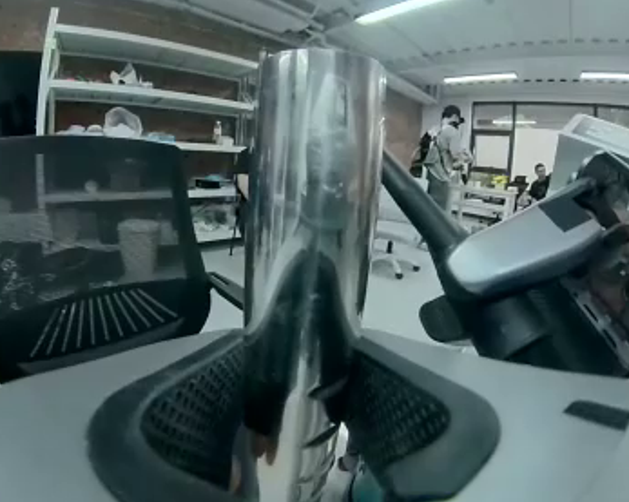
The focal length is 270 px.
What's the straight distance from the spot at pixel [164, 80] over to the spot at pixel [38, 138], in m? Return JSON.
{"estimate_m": 2.77}
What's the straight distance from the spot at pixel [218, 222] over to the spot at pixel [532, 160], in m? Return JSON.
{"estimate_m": 6.65}
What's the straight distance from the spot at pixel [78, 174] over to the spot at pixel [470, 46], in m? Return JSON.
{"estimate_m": 5.34}
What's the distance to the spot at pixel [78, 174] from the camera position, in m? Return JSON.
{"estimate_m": 0.46}
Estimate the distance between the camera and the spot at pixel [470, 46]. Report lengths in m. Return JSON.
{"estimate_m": 3.45}
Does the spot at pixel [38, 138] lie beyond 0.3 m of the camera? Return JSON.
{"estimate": true}
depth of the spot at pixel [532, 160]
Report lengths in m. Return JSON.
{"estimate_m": 5.21}
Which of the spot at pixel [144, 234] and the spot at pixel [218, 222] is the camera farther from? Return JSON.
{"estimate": "spot at pixel [218, 222]"}
